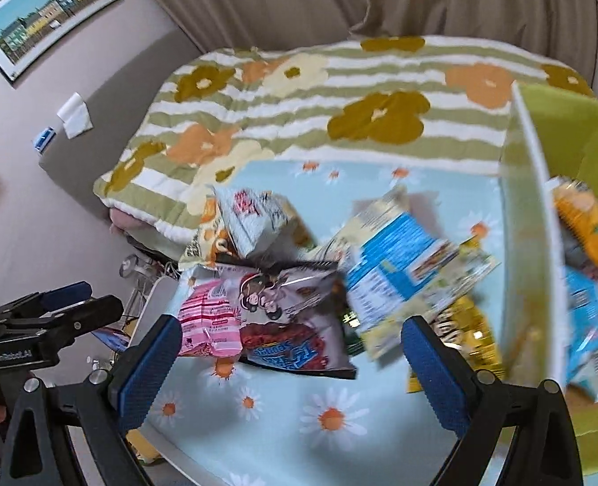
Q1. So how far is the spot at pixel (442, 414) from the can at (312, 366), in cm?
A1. can not found

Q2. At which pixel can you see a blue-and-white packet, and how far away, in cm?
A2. (400, 277), 17.1 cm

